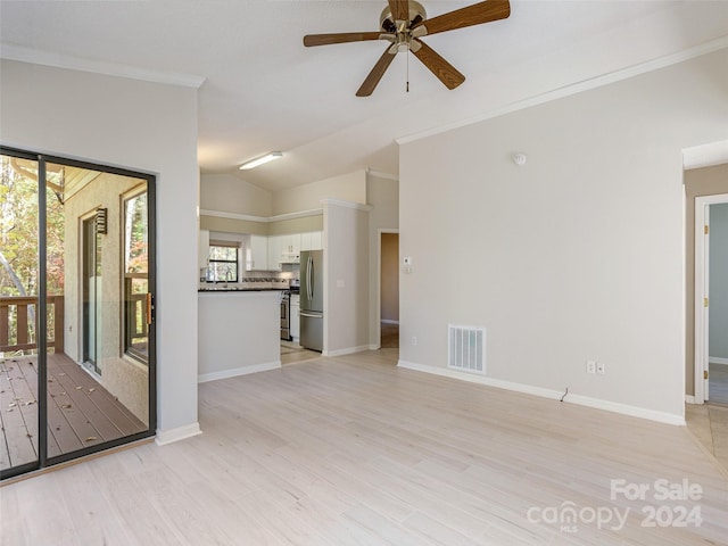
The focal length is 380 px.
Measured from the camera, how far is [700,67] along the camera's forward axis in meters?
3.14

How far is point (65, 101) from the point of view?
8.43ft

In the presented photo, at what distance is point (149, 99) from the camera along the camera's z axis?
294cm

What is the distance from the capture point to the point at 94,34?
2.49 meters

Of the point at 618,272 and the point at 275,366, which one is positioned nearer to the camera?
the point at 618,272

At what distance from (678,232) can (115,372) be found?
4928 millimetres

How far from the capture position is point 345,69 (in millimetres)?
3545

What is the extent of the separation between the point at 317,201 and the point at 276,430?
5206 mm

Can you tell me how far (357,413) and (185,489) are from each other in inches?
63.4

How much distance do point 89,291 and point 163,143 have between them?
1.34 meters

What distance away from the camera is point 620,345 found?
140 inches

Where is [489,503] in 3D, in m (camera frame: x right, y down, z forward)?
(0.72, 1.31, 2.17)

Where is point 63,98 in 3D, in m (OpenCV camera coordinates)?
(-2.02, -1.17, 2.56)

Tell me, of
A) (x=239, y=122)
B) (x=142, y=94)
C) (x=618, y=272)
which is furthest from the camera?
(x=239, y=122)

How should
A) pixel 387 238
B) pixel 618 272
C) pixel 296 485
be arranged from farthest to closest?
pixel 387 238, pixel 618 272, pixel 296 485

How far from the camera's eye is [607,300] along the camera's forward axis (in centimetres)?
364

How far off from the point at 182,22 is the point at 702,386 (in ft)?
18.5

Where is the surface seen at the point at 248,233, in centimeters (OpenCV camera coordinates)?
(-246, -84, 812)

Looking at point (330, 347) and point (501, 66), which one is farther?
point (330, 347)

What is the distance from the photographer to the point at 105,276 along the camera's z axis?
10.3 feet

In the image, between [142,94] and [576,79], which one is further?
[576,79]

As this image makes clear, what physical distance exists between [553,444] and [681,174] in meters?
2.53

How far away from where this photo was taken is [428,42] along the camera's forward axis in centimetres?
321
